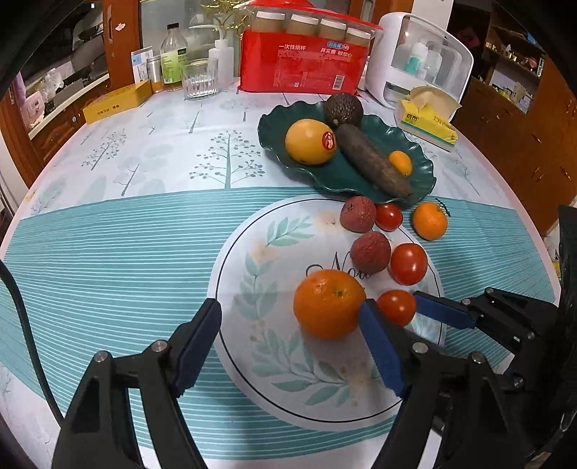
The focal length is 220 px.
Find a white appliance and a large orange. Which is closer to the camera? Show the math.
White appliance: pixel (387, 74), depth ≈ 36.5 cm
Large orange: pixel (327, 300), depth ≈ 12.2 cm
Depths: 12.2 < 36.5
Answer: large orange
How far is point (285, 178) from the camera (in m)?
0.230
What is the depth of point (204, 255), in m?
0.168
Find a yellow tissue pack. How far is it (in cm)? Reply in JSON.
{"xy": [423, 114], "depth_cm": 32.7}
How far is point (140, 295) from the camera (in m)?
0.142
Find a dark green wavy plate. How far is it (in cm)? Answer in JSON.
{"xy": [337, 176], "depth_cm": 23.3}
